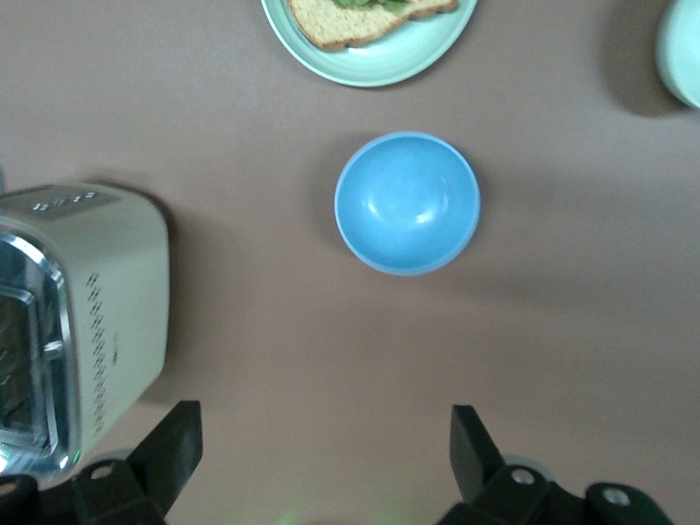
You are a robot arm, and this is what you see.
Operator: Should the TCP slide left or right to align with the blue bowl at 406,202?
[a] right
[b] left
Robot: [a] right
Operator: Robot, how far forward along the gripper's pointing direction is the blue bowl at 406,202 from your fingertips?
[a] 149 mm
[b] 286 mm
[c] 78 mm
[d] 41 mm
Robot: [b] 286 mm
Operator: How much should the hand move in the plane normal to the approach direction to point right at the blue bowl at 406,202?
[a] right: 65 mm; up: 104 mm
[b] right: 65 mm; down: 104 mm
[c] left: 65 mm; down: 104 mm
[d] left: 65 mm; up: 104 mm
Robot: [a] right: 65 mm; up: 104 mm
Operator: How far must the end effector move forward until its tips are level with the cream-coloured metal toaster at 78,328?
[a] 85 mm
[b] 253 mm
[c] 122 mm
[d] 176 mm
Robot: [d] 176 mm
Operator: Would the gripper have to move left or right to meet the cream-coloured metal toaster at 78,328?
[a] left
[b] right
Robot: [a] left
